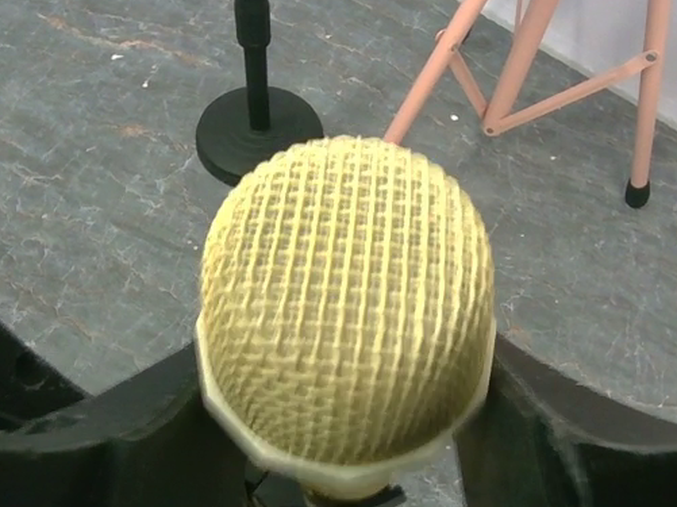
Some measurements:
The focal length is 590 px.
The left/right gap between the gripper fingers and the stand at pixel x=257, y=119 measures 3.2 inches left.
Along the tool axis, the stand at pixel x=257, y=119 sits beyond the tool tip by 12.0 inches.
